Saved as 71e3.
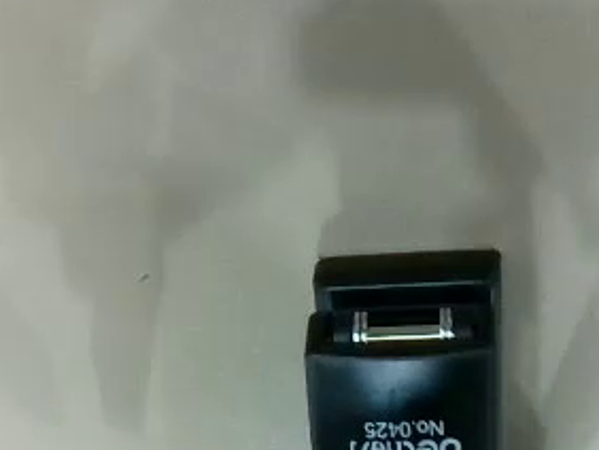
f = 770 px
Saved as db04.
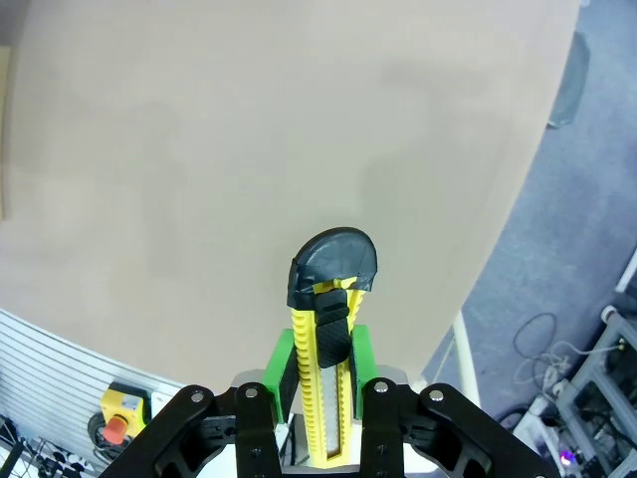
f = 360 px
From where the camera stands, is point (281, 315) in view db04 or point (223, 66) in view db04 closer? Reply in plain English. It's point (223, 66) in view db04.
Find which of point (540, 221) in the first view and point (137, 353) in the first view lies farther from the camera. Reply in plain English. point (137, 353) in the first view
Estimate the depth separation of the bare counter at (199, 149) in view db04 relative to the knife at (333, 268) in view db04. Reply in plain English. 0.132 m more distance.
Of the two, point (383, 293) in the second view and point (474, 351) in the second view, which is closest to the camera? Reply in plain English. Point (383, 293) in the second view, it seems.
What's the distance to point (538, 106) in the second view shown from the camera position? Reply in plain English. 0.238 m, roughly.
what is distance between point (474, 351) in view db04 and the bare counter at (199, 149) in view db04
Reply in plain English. My estimate is 1.558 m.
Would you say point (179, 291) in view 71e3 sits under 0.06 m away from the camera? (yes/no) no
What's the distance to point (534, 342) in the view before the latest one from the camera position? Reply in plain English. 0.133 m.
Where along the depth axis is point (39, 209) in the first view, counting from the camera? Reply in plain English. Maybe 0.139 m.
